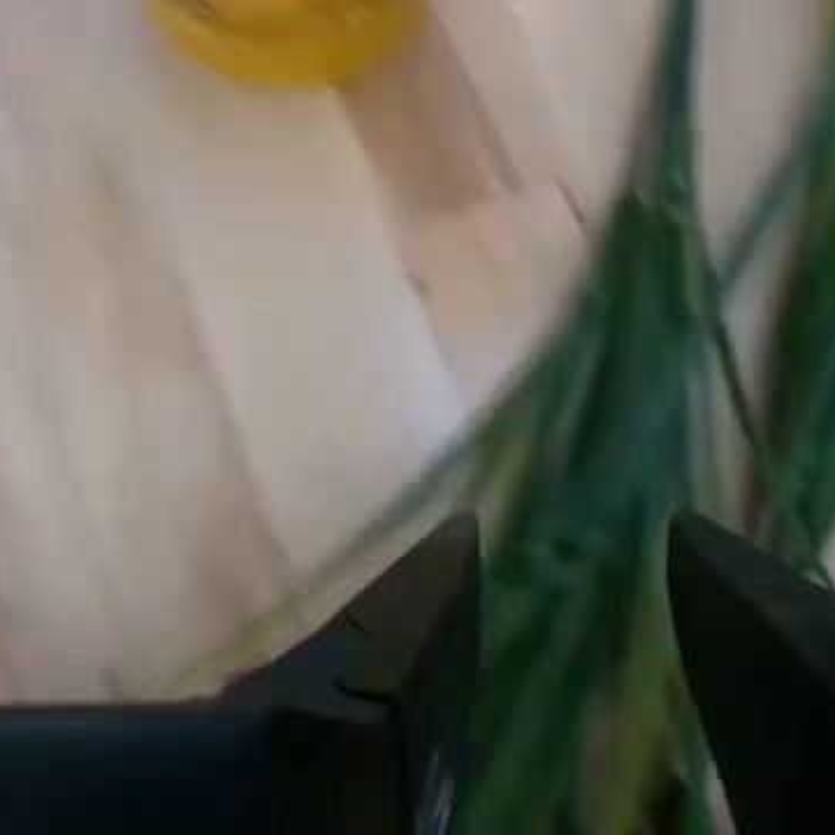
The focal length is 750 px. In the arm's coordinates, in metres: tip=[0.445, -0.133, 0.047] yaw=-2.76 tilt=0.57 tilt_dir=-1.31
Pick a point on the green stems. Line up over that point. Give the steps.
Green stems: at (613, 534)
Where the gripper would land: (539, 557)
Offset right in the picture ≈ 0.015 m
Offset up in the picture ≈ 0.005 m
Picture right, in the arm's axes = (cos(yaw), sin(yaw)) = (cos(-2.76), sin(-2.76)) = (-0.928, -0.372)
Picture up, in the arm's axes = (-sin(yaw), cos(yaw)) = (0.372, -0.928)
Move = offset right × picture right + offset up × picture up = 0.015 × (-0.928, -0.372) + 0.005 × (0.372, -0.928) = (-0.012, -0.010) m
Goal = tip + move = (0.445, -0.133) + (-0.012, -0.010) = (0.433, -0.143) m
Length of the move = √((-0.012)² + (-0.010)²) = 0.016 m
Lined up to begin with (within 0.02 m)? 0.016 < 0.02, so yes
